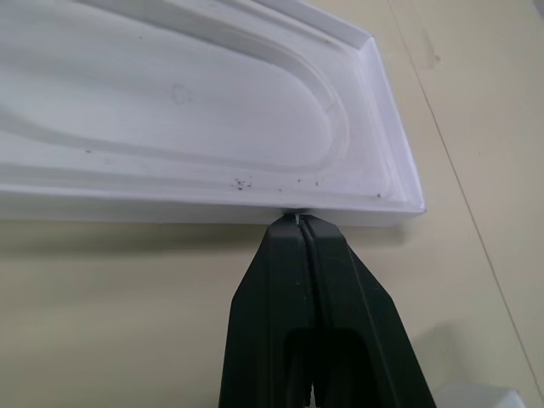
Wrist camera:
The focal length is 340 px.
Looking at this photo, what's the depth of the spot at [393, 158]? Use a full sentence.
In this image, the depth of the spot at [393, 158] is roughly 15.3 centimetres.
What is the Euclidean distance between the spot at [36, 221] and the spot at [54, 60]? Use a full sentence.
The distance from the spot at [36, 221] to the spot at [54, 60] is 4.7 centimetres.
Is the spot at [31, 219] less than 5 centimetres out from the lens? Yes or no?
No.
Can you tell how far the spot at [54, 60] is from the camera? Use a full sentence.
The picture puts the spot at [54, 60] at a depth of 9.4 centimetres.
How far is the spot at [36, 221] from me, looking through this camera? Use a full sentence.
Seen from the camera, the spot at [36, 221] lies at a depth of 7.9 centimetres.
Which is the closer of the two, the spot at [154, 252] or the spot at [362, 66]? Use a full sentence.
Looking at the spot at [154, 252] and the spot at [362, 66], what sits nearer the lens is the spot at [154, 252].
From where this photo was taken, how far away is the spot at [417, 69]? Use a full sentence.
The camera is separated from the spot at [417, 69] by 24.2 centimetres.
